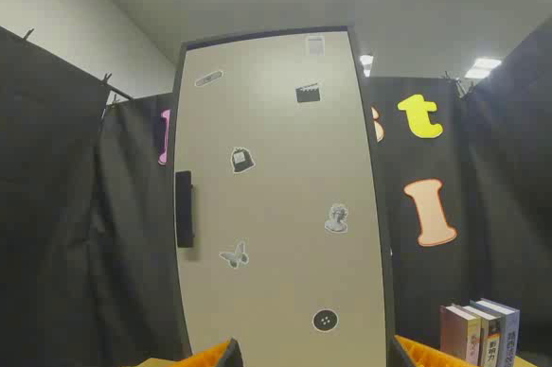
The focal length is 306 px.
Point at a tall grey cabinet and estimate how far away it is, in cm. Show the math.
Pixel: (281, 219)
Edges: (175, 239), (384, 219)
Apparent size = sqrt((384 - 175)^2 + (239 - 219)^2) = 210 px
Real size ≈ 33.3 cm
Depth = focal length * real size / apparent size = 306 * 33.3 / 210 = 48.5 cm
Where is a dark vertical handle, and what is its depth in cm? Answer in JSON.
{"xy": [185, 209], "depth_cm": 45.8}
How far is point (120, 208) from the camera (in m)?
1.129
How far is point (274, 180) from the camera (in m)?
0.479
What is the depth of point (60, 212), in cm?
88.6
